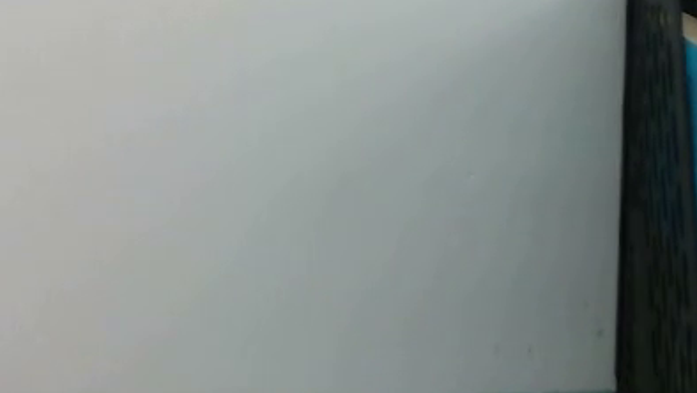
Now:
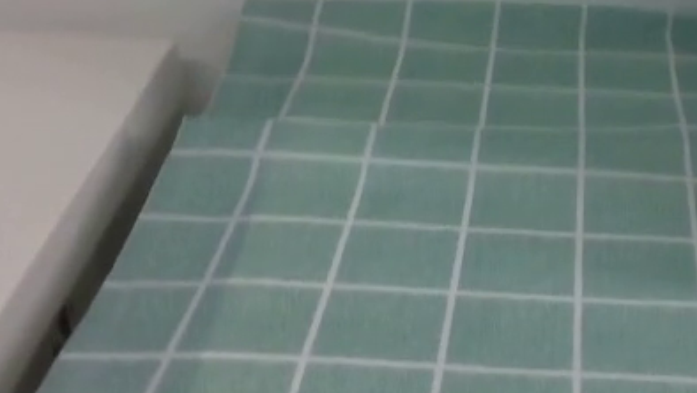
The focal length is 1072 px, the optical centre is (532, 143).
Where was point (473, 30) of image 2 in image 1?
out of view
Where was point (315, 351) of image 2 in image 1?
out of view
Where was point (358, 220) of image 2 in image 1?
out of view
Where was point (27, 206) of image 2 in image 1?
out of view
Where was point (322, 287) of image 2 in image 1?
out of view
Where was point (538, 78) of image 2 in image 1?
out of view
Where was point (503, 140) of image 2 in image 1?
out of view
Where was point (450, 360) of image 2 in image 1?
out of view
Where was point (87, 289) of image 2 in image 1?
out of view
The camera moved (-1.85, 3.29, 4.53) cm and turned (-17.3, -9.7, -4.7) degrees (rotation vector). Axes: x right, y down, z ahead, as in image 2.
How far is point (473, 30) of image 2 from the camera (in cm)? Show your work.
Same point in image 1: out of view, so can't triangulate
Estimated depth ~ 62.5 cm
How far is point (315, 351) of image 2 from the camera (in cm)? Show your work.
Same point in image 1: out of view, so can't triangulate
Estimated depth ~ 40.3 cm
